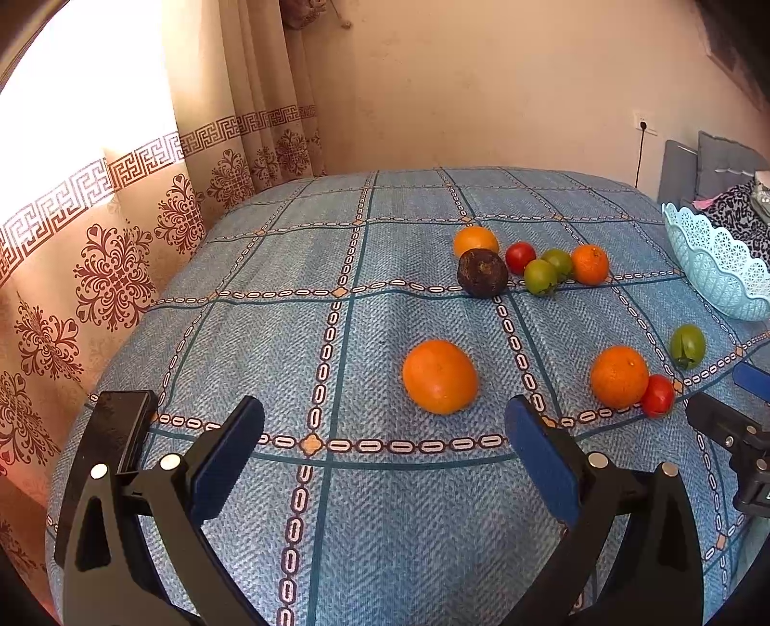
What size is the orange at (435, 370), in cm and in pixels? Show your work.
True size ≈ 4.0 cm
Opposite edges: (422, 342), (456, 411)
Size in pixels = √((456 - 422)² + (411 - 342)²) = 77 px
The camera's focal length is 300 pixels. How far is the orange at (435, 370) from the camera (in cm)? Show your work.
Depth = focal length · true size / size in pixels = 300 · 4.0 / 77 = 15.6 cm
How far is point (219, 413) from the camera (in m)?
0.157
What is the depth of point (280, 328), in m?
0.211
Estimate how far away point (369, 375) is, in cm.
17.4
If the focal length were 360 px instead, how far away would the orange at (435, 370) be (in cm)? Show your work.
Depth = focal length · true size / size in pixels = 360 · 4.0 / 77 = 18.7 cm
